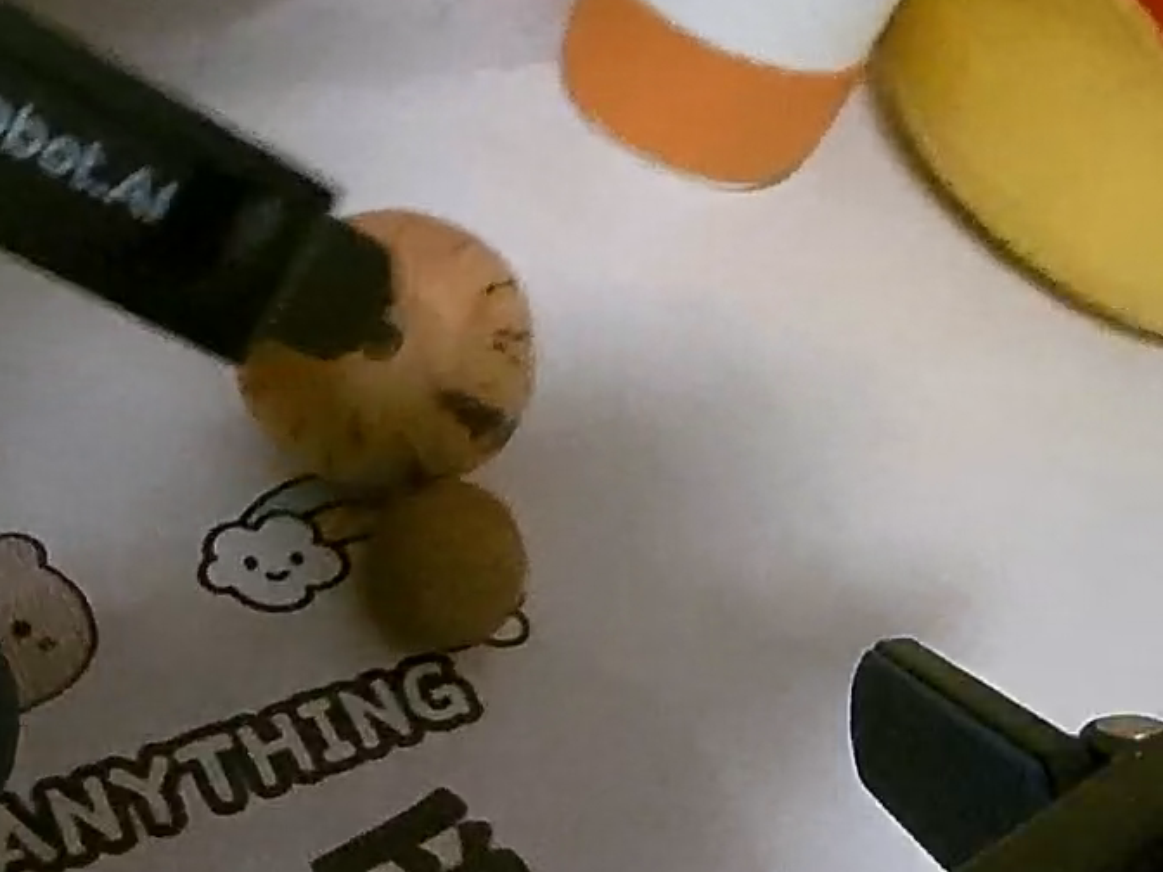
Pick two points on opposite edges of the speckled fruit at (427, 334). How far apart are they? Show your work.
Actual size ≈ 4.9 cm
Edge pixels: (321, 476), (491, 251)
Apparent size = √((491 − 321)² + (476 − 251)²) = 282 px
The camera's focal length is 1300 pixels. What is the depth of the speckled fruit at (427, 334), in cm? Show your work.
Depth = focal length × actual size ÷ apparent size = 1300 × 4.9 ÷ 282 = 22.6 cm
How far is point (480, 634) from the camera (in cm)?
21.0
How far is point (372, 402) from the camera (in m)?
0.216
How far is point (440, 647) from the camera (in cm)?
21.0
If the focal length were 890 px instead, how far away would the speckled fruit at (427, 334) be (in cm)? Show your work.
Depth = focal length × actual size ÷ apparent size = 890 × 4.9 ÷ 282 = 15.5 cm
